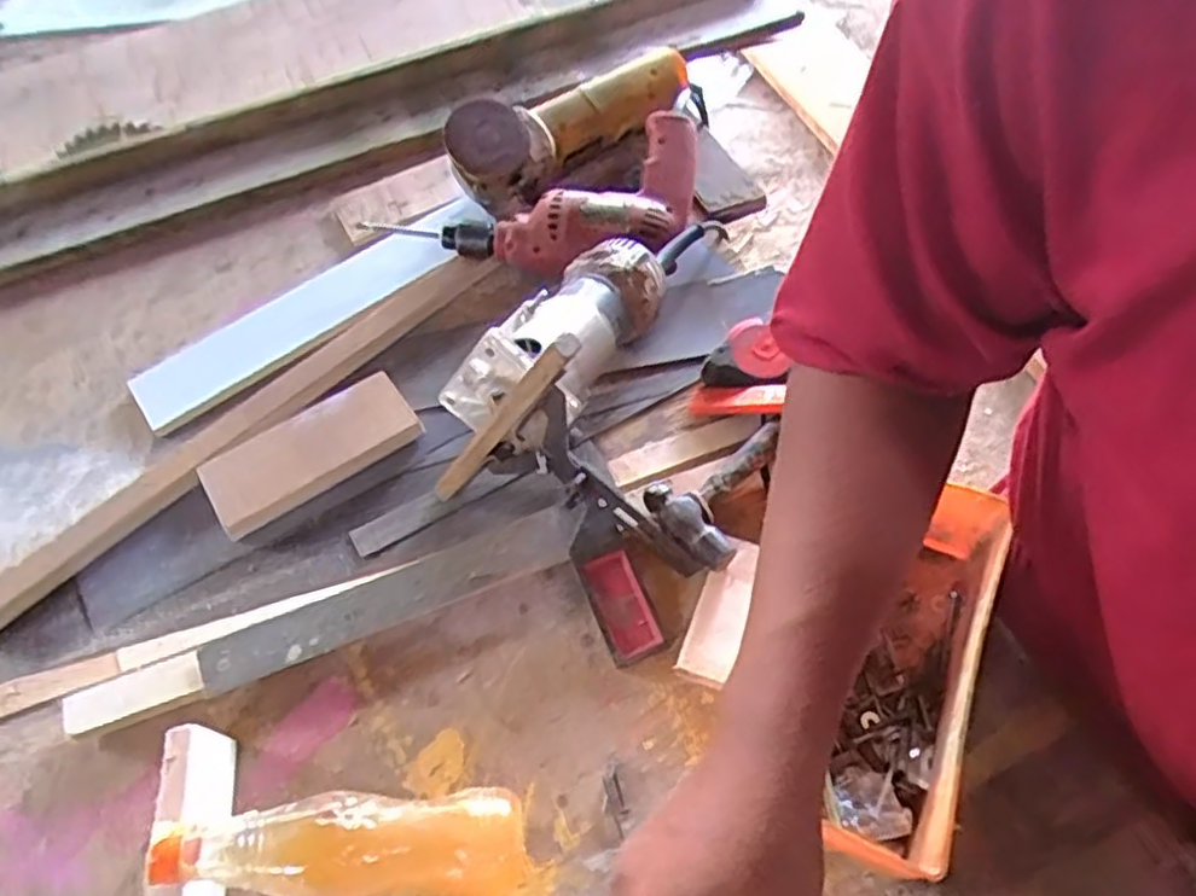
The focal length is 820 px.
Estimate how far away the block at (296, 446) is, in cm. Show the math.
Edge pixels: (213, 510), (407, 402)
Actual size parallel to the image plane ≈ 17.9 cm
Size in the image = √((407 − 213)² + (510 − 402)²) = 222 px
Distance from the camera = focal length × actual size ÷ size in the image = 820 × 17.9 ÷ 222 = 66.1 cm
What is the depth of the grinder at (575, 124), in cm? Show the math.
Edge pixels: (444, 147), (689, 82)
Actual size parallel to the image plane ≈ 24.6 cm
Size in the image = √((689 − 444)² + (147 − 82)²) = 253 px
Distance from the camera = focal length × actual size ÷ size in the image = 820 × 24.6 ÷ 253 = 79.7 cm
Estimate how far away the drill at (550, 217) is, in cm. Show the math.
Edge pixels: (443, 247), (696, 130)
Actual size parallel to the image plane ≈ 25.8 cm
Size in the image = √((696 − 443)² + (247 − 130)²) = 279 px
Distance from the camera = focal length × actual size ÷ size in the image = 820 × 25.8 ÷ 279 = 75.8 cm
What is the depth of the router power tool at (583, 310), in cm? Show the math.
Edge pixels: (630, 239), (474, 431)
Actual size parallel to the image plane ≈ 18.9 cm
Size in the image = √((630 − 474)² + (431 − 239)²) = 247 px
Distance from the camera = focal length × actual size ÷ size in the image = 820 × 18.9 ÷ 247 = 62.7 cm
